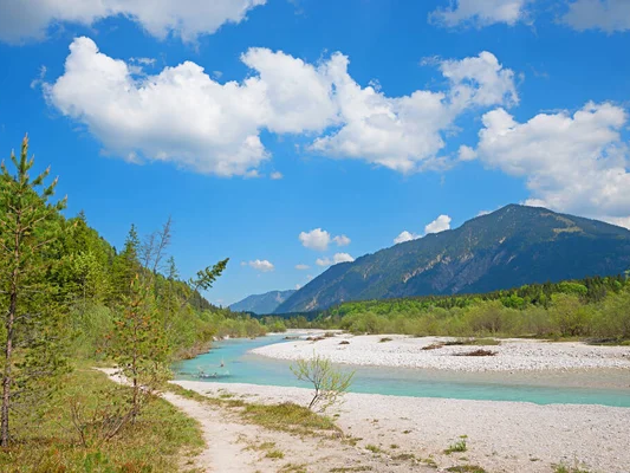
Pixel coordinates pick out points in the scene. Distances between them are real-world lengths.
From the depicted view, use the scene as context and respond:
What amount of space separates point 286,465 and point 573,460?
29.9 feet

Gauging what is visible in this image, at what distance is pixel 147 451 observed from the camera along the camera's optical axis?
13102 millimetres

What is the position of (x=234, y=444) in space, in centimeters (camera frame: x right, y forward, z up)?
(-301, 1568, -774)

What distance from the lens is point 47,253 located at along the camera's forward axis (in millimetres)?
15424

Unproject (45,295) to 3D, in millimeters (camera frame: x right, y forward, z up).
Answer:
(-8935, 13681, -1942)

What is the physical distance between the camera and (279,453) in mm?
13737

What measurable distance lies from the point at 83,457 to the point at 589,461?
48.7 ft

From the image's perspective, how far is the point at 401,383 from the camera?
1535 inches

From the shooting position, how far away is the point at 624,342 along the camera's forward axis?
59.4 meters

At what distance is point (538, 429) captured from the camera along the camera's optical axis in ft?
60.4

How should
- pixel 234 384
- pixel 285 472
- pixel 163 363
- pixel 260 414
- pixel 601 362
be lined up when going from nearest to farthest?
pixel 285 472 < pixel 163 363 < pixel 260 414 < pixel 234 384 < pixel 601 362

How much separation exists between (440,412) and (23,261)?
68.8 feet

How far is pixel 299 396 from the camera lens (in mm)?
28650

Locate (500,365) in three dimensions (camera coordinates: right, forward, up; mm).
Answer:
(20691, 48111, -14479)

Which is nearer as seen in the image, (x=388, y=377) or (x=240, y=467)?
(x=240, y=467)

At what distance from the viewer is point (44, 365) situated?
13.6m

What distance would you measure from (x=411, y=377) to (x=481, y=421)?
2305cm

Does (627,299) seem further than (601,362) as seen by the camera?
Yes

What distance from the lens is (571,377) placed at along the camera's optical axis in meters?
38.3

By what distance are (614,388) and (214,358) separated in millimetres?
56374

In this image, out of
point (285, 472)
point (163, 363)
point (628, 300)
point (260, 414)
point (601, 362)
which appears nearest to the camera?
point (285, 472)

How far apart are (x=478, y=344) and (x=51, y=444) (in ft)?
244

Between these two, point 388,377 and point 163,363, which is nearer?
point 163,363
